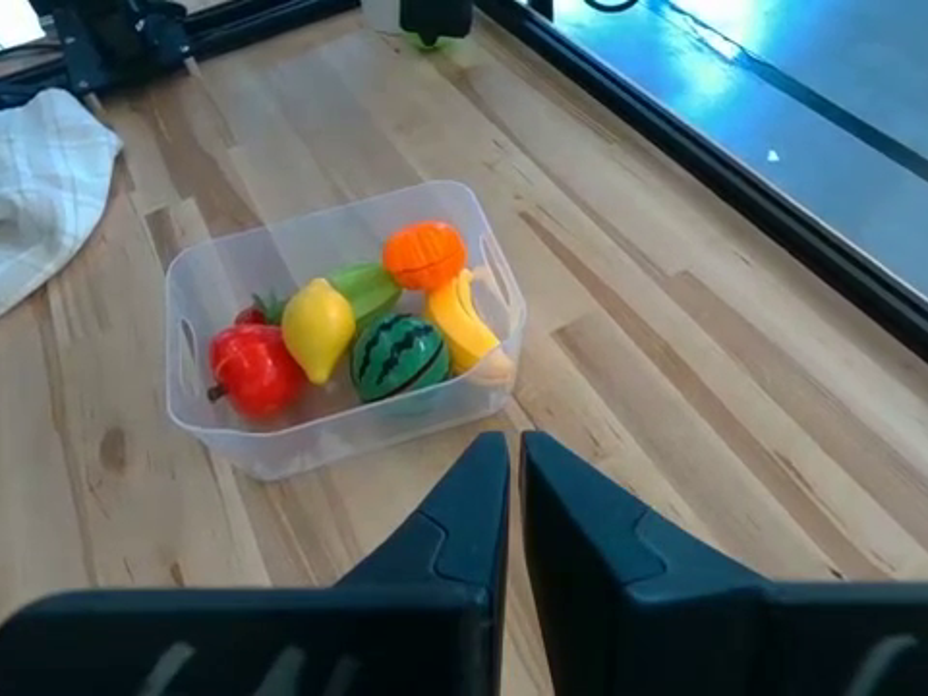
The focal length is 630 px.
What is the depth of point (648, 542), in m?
0.068
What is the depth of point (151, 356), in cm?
45.4
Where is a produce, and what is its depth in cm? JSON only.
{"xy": [424, 250], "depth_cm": 39.9}
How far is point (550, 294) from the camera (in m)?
0.455
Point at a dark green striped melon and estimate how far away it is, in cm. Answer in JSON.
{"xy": [399, 358], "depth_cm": 36.5}
